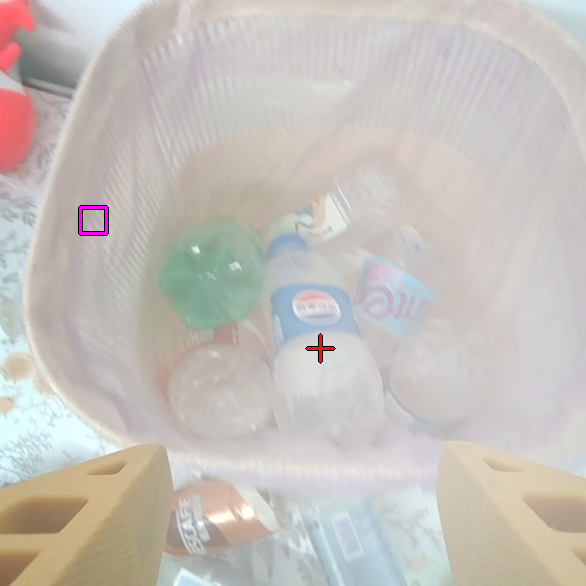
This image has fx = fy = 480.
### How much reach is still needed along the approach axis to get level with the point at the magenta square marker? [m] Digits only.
0.151

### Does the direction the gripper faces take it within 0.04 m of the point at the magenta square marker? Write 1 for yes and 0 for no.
0

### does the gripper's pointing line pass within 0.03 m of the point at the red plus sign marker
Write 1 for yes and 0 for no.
0

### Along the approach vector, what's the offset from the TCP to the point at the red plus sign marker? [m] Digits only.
0.139

